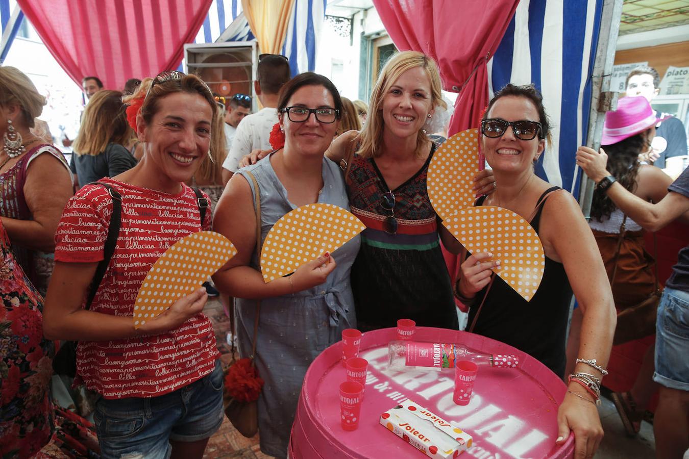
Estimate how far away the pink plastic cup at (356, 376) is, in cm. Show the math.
Edge pixels: (367, 361), (363, 391)
Physical size ≈ 7.7 cm
Size in pixels = √((367 − 363)² + (391 − 361)²) = 30 px
Focal length ≈ 400 px
Distance = focal length × physical size ÷ size in pixels = 400 × 7.7 ÷ 30 = 102.7 cm
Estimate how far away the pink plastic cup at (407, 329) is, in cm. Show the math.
Edge pixels: (406, 319), (406, 340)
Physical size ≈ 6.8 cm
Size in pixels = 340 − 319 = 21 px
Distance = focal length × physical size ÷ size in pixels = 400 × 6.8 ÷ 21 = 129.5 cm
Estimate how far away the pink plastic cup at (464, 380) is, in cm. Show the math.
Edge pixels: (468, 360), (459, 405)
Physical size ≈ 11.5 cm
Size in pixels = √((468 − 459)² + (405 − 360)²) = 46 px
Distance = focal length × physical size ÷ size in pixels = 400 × 11.5 ÷ 46 = 100.0 cm
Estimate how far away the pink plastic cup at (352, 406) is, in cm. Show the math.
Edge pixels: (351, 380), (351, 431)
Physical size ≈ 11.3 cm
Size in pixels = 431 − 380 = 51 px
Distance = focal length × physical size ÷ size in pixels = 400 × 11.3 ÷ 51 = 88.6 cm
